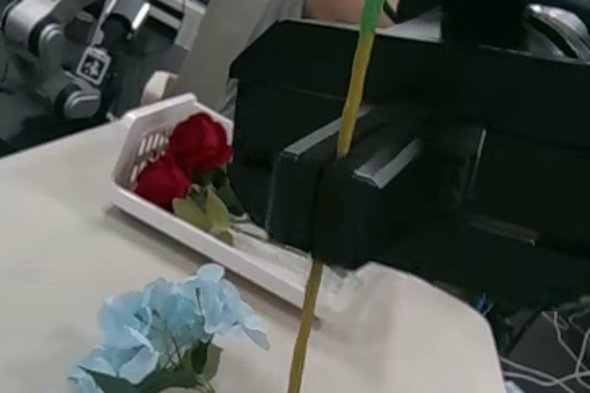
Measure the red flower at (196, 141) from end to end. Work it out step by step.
Actual size ≈ 7.6 cm
Edge pixels: (179, 123), (218, 165)
Apparent size = √((218 − 179)² + (165 − 123)²) = 57 px
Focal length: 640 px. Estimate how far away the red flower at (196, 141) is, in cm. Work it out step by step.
Distance from the camera = focal length × actual size / apparent size = 640 × 7.6 / 57 = 85.3 cm
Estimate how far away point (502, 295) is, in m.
0.177
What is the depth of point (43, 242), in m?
0.675
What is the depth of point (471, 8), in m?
0.205
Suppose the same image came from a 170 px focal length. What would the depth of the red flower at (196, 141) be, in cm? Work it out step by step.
Distance from the camera = focal length × actual size / apparent size = 170 × 7.6 / 57 = 22.7 cm
